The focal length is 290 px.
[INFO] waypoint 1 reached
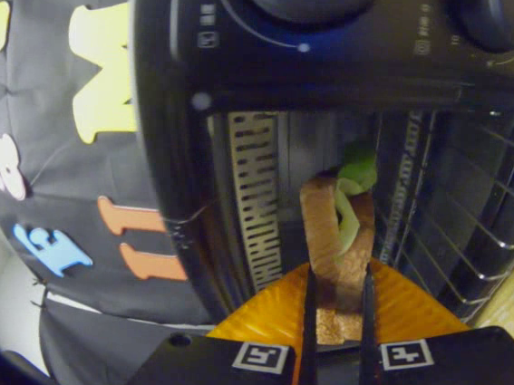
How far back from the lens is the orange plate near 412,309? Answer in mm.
~87 mm
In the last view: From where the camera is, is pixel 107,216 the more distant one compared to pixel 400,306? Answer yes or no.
Yes
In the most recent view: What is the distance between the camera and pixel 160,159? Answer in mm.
~92 mm
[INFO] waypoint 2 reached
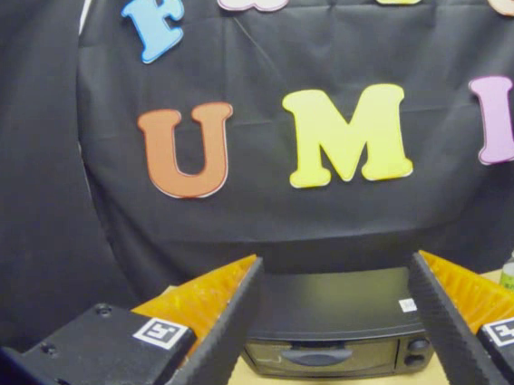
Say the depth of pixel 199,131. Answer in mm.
~875 mm
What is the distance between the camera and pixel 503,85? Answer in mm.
~620 mm
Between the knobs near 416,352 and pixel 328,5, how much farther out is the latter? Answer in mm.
~335 mm
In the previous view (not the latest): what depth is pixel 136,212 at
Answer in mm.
~724 mm
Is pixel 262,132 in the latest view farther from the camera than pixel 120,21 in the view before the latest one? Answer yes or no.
Yes
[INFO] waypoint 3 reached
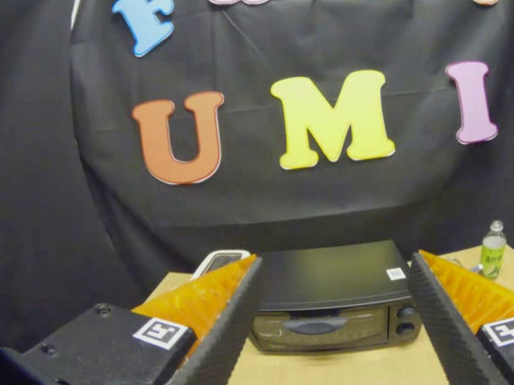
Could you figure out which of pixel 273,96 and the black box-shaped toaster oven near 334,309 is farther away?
Pixel 273,96
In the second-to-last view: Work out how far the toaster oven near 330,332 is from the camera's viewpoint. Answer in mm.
~430 mm
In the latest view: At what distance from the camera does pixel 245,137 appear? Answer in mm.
~904 mm
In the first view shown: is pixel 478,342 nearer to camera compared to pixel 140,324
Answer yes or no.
Yes
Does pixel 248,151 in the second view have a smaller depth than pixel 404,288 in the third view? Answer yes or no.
No
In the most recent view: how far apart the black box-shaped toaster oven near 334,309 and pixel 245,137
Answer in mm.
~634 mm
